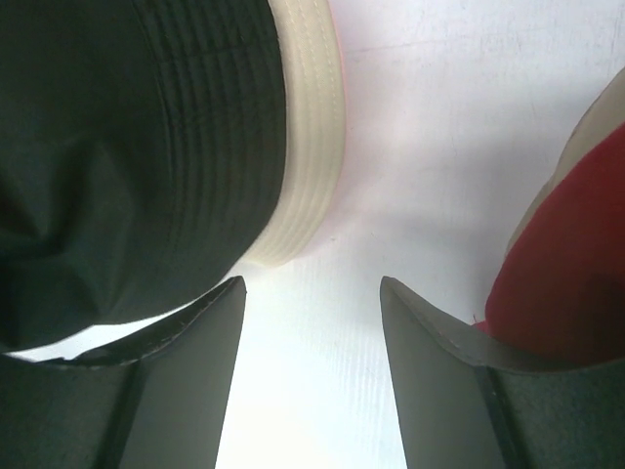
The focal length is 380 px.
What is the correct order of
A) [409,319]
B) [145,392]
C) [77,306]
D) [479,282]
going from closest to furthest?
[145,392]
[409,319]
[77,306]
[479,282]

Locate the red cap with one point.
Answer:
(566, 283)

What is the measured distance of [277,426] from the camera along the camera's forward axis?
1.007 ft

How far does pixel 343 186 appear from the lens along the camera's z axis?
282mm

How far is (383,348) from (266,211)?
13.9cm

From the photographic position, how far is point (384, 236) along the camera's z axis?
27.0cm

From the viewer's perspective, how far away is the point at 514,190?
23.5cm

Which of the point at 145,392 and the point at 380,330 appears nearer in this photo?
the point at 145,392

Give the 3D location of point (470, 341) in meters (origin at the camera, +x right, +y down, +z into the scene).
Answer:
(0.035, 0.023, 0.085)

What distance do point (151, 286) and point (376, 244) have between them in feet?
0.495

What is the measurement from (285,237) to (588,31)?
21.3 cm

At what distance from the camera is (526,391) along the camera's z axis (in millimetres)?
48

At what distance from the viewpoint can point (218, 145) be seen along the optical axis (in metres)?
0.165

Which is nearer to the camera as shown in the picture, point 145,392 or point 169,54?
point 145,392

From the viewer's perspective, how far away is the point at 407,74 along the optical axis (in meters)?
0.263

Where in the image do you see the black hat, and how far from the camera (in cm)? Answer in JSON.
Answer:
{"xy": [127, 147], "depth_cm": 14.8}

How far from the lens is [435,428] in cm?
8.5

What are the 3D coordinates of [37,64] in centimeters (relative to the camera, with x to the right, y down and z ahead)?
(-9.0, -5.7, 12.3)
